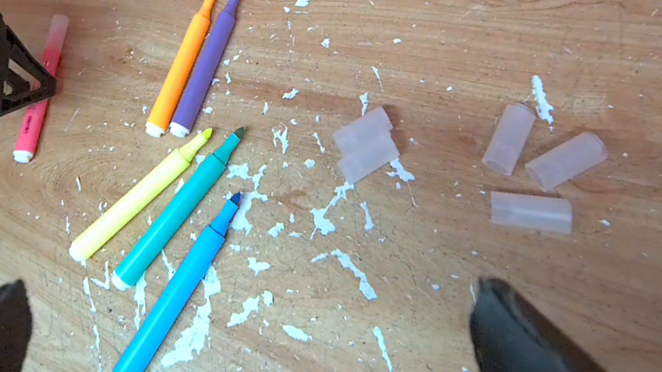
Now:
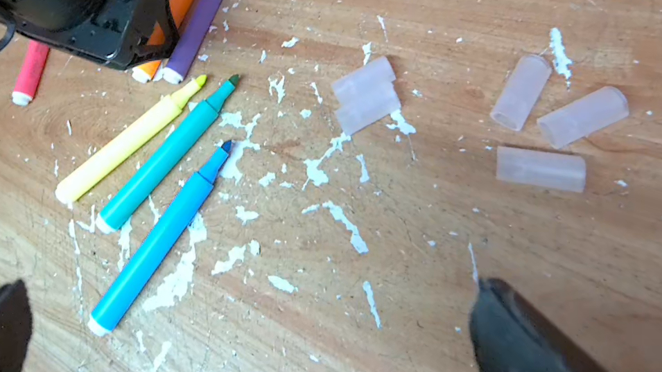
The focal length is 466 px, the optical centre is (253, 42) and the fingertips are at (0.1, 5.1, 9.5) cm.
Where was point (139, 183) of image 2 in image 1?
[153, 238]
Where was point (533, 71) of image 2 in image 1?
[519, 117]
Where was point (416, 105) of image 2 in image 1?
[413, 153]
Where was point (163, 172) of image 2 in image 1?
[176, 225]
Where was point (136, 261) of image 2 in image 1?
[153, 317]
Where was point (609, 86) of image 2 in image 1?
[587, 131]
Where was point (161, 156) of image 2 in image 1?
[172, 210]
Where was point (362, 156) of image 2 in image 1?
[365, 204]
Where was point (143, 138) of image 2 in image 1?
[153, 193]
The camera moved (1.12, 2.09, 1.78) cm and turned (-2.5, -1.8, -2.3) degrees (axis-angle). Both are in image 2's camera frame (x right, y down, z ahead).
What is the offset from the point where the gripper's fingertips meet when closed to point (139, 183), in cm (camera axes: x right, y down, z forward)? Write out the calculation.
Same point in image 1: (153, 238)
Lens distortion: small, but non-square pixels can throw off triangulation
Estimated depth: about 29.5 cm
Right of the camera: about -7.2 cm
Down from the camera: about 8.4 cm
Offset = (right, down, depth) - fingertips = (-7.2, 8.4, 29.5) - (0.1, 5.1, 9.5) = (-7.3, 3.3, 20.0) cm
If I closed now, would that point be between the fingertips? no
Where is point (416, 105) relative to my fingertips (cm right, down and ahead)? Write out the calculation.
Same point in image 1: (413, 153)
Lens distortion: small, but non-square pixels can throw off triangulation
Estimated depth: about 26.7 cm
Right of the camera: about 9.3 cm
Down from the camera: about 3.4 cm
Offset = (right, down, depth) - fingertips = (9.3, 3.4, 26.7) - (0.1, 5.1, 9.5) = (9.2, -1.7, 17.2) cm
If I closed now, would that point be between the fingertips? no
